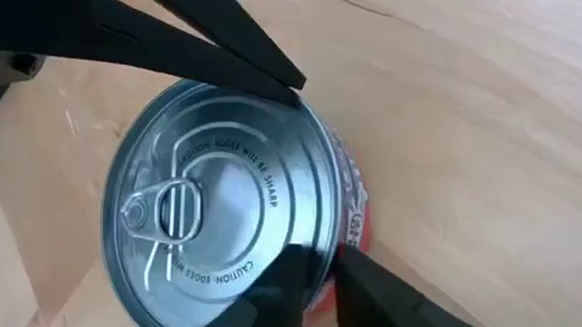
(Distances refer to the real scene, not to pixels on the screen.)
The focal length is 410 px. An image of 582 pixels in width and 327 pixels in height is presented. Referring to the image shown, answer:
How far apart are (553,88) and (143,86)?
0.18 m

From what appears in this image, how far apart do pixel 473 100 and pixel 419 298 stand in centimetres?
7.9

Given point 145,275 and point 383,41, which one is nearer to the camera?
point 145,275

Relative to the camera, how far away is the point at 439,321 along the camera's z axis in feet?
0.20

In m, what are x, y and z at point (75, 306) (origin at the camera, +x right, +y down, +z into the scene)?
(-0.102, 0.068, 0.188)

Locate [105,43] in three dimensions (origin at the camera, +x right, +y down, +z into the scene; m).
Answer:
(-0.046, -0.029, 0.102)

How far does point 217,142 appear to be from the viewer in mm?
120

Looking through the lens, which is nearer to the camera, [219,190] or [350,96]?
[219,190]

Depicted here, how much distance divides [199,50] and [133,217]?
0.05 m

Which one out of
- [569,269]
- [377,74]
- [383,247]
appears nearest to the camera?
[569,269]

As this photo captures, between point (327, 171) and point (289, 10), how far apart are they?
0.336 feet

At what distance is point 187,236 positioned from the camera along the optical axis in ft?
0.38

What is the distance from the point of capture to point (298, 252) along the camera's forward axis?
3.67 inches

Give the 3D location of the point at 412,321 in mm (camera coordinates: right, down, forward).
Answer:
(19, 25, 63)

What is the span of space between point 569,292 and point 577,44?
69 millimetres

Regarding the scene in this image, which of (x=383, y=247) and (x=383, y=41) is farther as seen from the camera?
(x=383, y=41)

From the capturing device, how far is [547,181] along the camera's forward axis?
110mm

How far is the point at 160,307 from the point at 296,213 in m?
0.05

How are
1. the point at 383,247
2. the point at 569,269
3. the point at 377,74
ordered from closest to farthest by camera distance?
the point at 569,269 → the point at 383,247 → the point at 377,74

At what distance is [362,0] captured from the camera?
0.16 metres

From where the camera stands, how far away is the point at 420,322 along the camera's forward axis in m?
0.06

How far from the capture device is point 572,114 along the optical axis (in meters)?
0.11

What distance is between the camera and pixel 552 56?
0.12 meters
